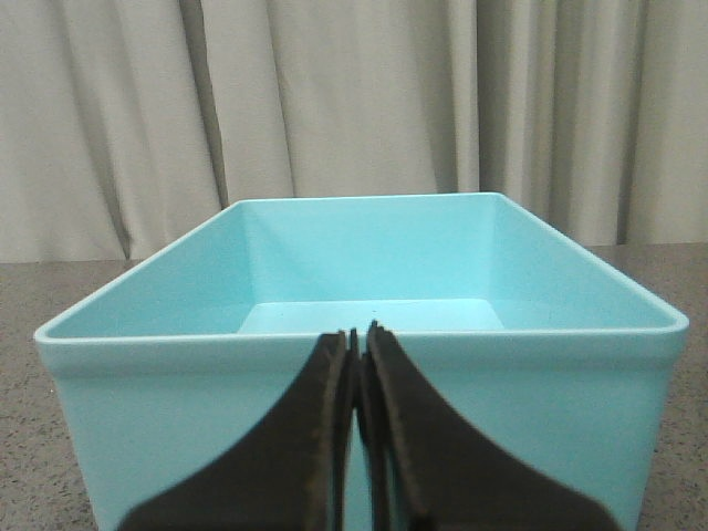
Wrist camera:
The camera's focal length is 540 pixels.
In this picture, how far from the camera is the spot at pixel [381, 376]? [inches] Reply in plain English.
About 3.8in.
Ranking the spot at pixel [481, 168] and the spot at pixel [642, 381] by distance from the camera, which comes out farther? Reply in plain English.
The spot at pixel [481, 168], I'd say.
What distance separates the spot at pixel [291, 446] from the camera? [inches] Reply in plain English.
I'd estimate 2.8in.
Camera distance of the spot at pixel [42, 81]? [inches] Reply in plain English.
The depth is 25.4in.
How far away does the spot at pixel [82, 294] sit from the point where this was shot? [inches] Reply in plain English.
About 22.5in.
